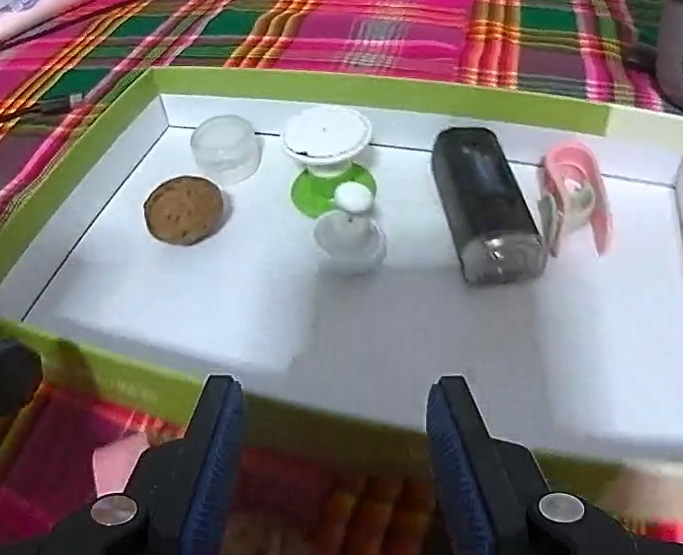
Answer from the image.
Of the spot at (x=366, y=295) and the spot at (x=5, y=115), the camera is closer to the spot at (x=366, y=295).
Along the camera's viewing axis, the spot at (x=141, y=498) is 84 millimetres out.
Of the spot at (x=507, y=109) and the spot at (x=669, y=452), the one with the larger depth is the spot at (x=507, y=109).
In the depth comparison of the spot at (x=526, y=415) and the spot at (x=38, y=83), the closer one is the spot at (x=526, y=415).
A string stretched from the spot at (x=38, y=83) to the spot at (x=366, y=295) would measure 272 millimetres.
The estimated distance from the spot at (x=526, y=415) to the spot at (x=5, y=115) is 324 millimetres.
